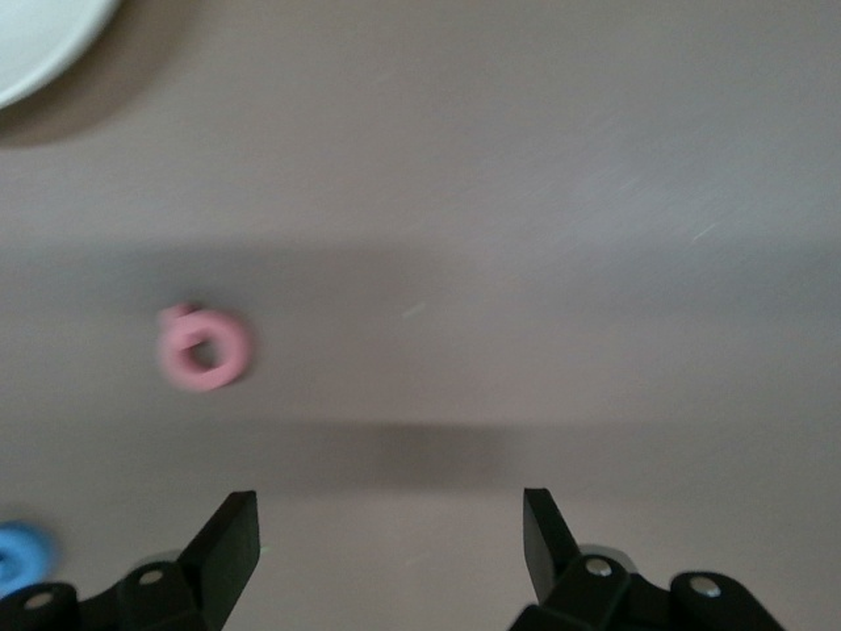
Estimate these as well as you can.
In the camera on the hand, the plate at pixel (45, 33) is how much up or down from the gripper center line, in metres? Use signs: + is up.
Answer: +0.165
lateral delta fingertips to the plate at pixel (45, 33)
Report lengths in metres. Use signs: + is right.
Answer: -0.135
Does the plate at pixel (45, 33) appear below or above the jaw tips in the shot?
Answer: above
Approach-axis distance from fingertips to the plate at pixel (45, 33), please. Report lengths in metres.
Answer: 0.052
